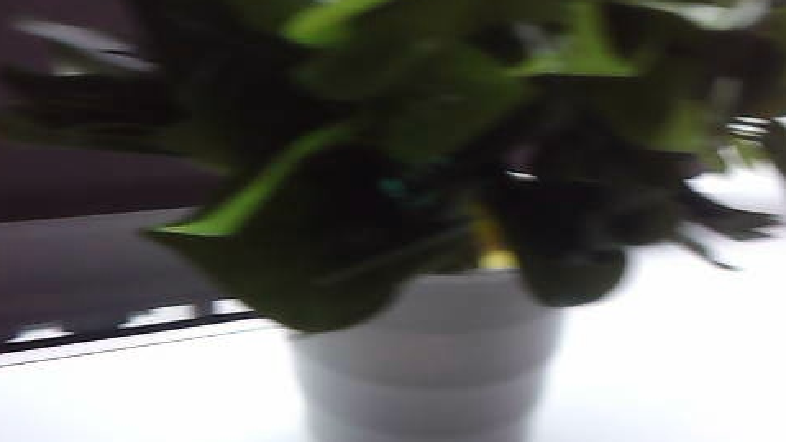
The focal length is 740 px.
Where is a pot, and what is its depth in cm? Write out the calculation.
Position in the image: (420, 393)
Edges: (309, 421), (547, 364)
Size in pixels = √((547 - 309)² + (421 - 364)²) = 245 px
Real size ≈ 11.4 cm
Distance = focal length · real size / size in pixels = 740 · 11.4 / 245 = 34.4 cm
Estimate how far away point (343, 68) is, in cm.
18.5
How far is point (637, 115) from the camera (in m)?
0.178
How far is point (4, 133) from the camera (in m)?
0.232
